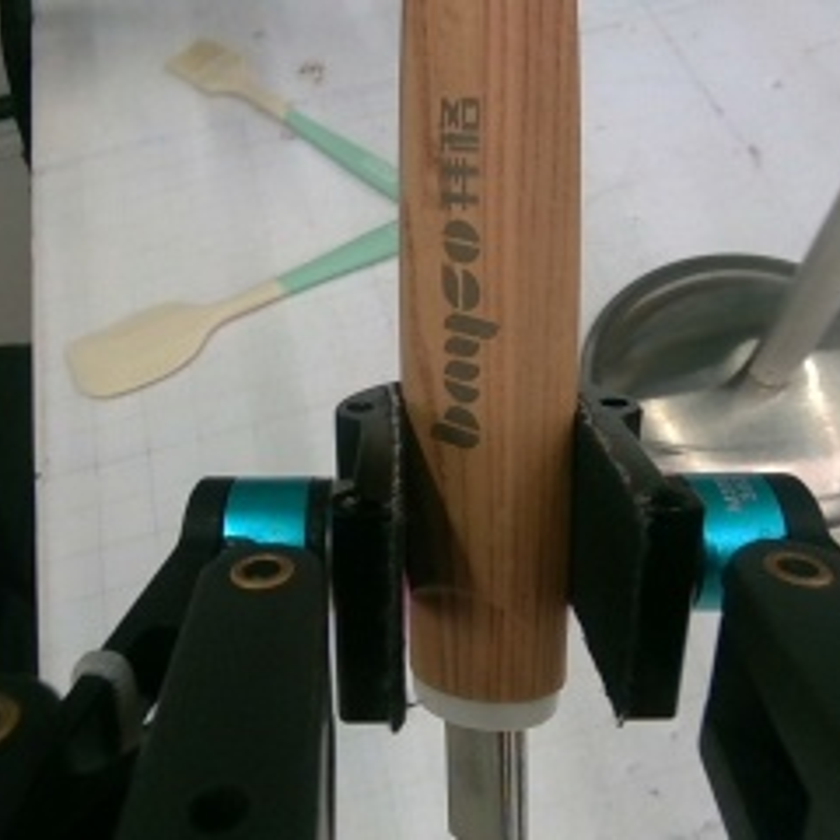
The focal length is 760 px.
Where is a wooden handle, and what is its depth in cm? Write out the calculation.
Location: (491, 187)
Edges: (404, 351), (575, 351)
Size in the image = 575 - 404 = 171 px
Real size ≈ 2.0 cm
Depth = focal length · real size / size in the image = 760 · 2.0 / 171 = 8.9 cm
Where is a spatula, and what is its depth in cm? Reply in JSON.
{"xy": [141, 348], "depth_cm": 36.0}
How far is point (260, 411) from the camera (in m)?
0.340
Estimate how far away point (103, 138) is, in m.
0.437
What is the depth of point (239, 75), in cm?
44.9
